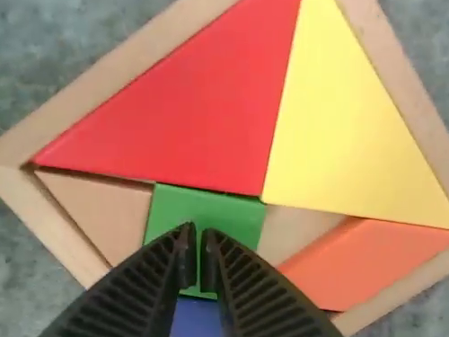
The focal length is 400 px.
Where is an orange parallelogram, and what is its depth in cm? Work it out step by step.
Pixel: (365, 260)
Edge pixels: (349, 218), (391, 283)
Apparent span = √((391 − 349)² + (283 − 218)²) = 77 px
True span ≈ 2.7 cm
Depth = focal length × true span ÷ apparent span = 400 × 2.7 ÷ 77 = 14.0 cm
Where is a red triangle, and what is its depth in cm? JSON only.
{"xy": [193, 110], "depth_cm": 11.6}
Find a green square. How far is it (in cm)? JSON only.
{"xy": [207, 215], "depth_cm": 12.4}
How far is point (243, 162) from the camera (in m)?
0.121
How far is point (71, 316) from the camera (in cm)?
8.6
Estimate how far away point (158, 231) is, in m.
0.124
